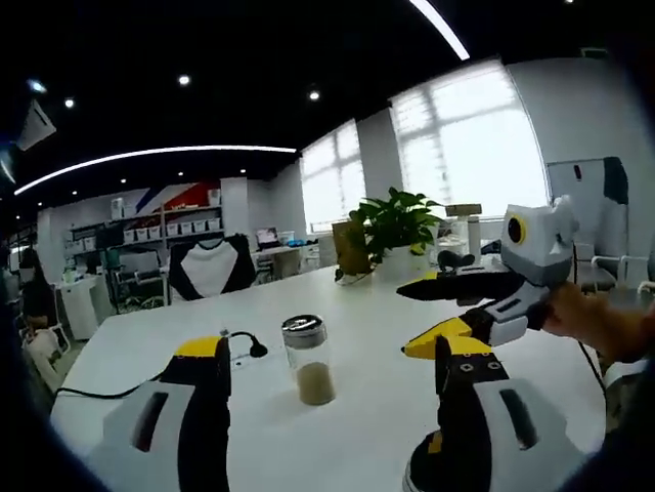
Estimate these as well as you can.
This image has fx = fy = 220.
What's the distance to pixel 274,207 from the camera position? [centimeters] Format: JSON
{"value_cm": 533.8}
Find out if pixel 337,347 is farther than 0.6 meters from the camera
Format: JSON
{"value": false}
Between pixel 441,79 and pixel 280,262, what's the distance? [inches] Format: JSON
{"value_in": 144.5}
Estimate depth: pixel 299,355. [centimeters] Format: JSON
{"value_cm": 22.8}
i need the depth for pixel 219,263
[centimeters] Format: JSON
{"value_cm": 96.0}
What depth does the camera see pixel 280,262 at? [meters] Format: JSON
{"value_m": 3.598}
